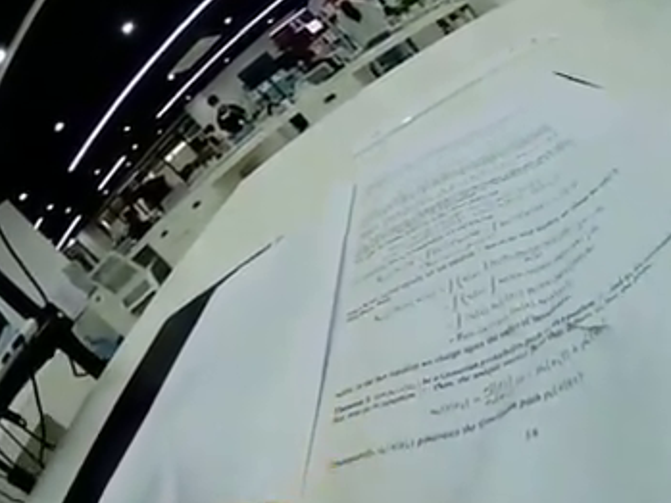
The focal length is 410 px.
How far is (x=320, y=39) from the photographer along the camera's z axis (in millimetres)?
4638

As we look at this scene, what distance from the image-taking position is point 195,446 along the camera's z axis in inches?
7.04

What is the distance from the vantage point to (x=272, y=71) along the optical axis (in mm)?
5444

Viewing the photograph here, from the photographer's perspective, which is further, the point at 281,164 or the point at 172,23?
the point at 172,23

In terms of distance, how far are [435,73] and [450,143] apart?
353 millimetres

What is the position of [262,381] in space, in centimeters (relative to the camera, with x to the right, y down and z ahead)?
(-3.5, 6.3, 18.9)

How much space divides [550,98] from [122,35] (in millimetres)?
4978

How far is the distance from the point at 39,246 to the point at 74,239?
0.91 meters

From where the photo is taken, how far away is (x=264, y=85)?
5507 millimetres

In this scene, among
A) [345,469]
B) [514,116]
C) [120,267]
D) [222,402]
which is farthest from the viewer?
[120,267]

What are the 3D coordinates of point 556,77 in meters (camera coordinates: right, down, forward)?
(0.169, -0.136, 0.253)

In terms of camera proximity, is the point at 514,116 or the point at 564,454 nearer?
the point at 564,454

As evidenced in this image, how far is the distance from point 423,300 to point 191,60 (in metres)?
6.49

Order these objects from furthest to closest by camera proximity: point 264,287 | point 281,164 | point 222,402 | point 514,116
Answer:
point 281,164 > point 264,287 > point 514,116 > point 222,402

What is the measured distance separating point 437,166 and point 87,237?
556.0 cm

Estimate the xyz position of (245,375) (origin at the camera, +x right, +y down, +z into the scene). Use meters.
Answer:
(-0.048, 0.066, 0.207)

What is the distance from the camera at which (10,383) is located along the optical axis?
0.38m

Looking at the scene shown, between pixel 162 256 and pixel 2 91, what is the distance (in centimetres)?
225.0

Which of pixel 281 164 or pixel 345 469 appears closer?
pixel 345 469

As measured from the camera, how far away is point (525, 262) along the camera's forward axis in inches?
5.23

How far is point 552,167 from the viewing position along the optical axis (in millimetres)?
167

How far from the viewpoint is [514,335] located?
11.1cm

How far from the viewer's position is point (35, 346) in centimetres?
41.9
